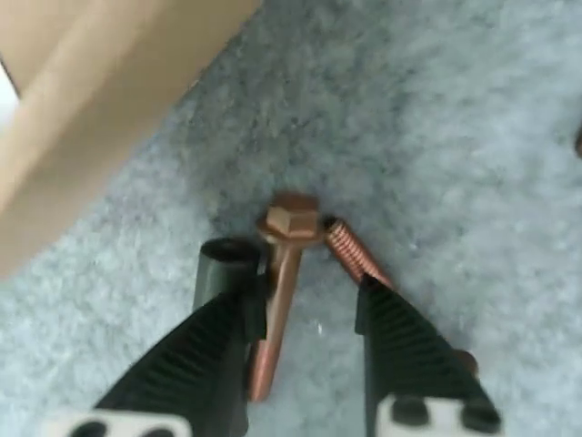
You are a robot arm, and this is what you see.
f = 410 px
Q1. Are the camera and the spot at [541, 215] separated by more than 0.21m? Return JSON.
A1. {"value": false}

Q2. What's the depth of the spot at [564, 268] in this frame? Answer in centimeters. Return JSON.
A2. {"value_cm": 13.4}

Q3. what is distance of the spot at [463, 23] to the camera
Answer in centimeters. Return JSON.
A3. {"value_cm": 10.9}

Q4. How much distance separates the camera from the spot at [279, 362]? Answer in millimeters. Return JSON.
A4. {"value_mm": 146}

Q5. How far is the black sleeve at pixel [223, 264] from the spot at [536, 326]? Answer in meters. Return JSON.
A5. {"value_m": 0.110}

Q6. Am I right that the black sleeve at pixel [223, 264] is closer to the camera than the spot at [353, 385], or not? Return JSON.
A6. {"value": true}

